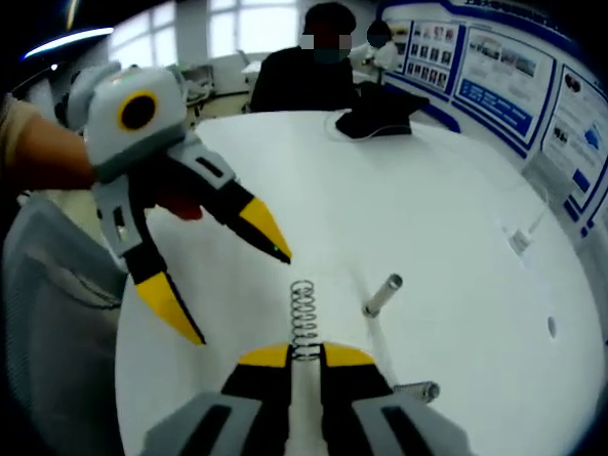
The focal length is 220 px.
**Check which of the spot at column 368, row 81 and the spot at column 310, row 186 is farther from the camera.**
The spot at column 368, row 81

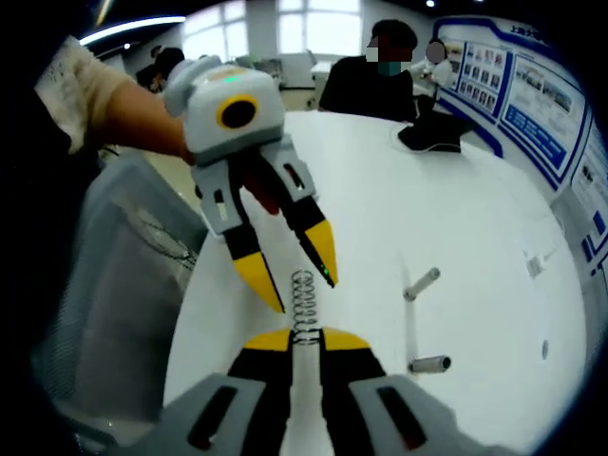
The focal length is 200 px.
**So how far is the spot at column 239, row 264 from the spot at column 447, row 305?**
23.2cm

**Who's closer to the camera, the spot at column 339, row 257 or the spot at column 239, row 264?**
The spot at column 239, row 264

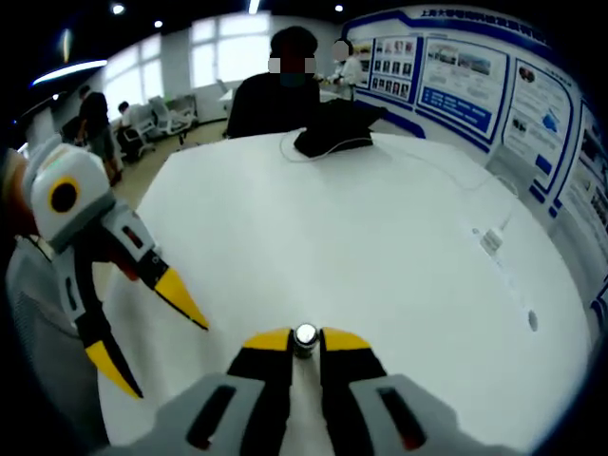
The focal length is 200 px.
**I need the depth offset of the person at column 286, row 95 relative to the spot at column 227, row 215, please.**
38.2cm

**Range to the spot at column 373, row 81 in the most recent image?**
251.3cm

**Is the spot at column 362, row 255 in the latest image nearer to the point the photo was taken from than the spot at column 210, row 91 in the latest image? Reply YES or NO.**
YES

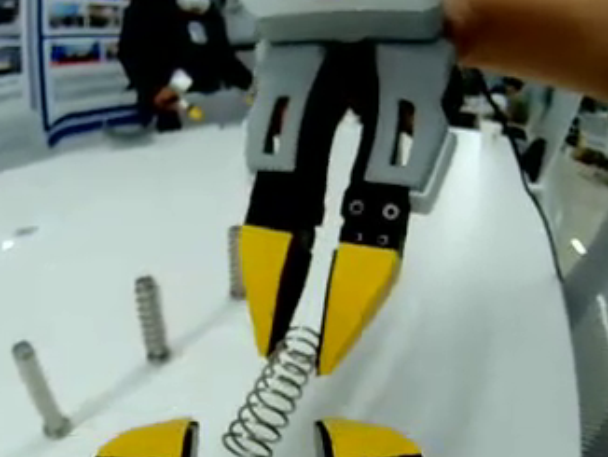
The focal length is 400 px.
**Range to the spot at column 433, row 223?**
48.3cm

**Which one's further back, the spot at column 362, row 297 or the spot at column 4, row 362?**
The spot at column 4, row 362

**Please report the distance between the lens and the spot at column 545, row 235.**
44.9cm

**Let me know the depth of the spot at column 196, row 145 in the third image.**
257.7cm

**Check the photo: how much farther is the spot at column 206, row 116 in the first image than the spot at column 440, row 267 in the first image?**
260.7cm

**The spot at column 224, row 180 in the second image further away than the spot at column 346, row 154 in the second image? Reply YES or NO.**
NO

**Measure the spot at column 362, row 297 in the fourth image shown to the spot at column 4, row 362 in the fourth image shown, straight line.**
24.4cm

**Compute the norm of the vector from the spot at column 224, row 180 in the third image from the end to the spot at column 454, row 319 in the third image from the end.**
27.8cm

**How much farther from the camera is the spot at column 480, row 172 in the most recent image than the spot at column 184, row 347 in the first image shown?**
62.9cm

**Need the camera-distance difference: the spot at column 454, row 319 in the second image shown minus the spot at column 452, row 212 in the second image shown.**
-10.5cm

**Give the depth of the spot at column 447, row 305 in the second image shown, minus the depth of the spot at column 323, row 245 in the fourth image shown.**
-22.5cm

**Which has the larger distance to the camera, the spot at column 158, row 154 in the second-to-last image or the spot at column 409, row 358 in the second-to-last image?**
The spot at column 158, row 154 in the second-to-last image

